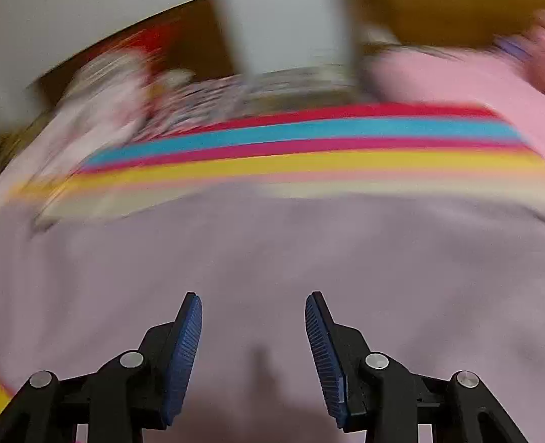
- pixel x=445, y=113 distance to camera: 43.3 centimetres.
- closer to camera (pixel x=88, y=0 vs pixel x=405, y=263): Pixel x=405, y=263.
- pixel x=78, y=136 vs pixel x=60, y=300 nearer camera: Pixel x=60, y=300.
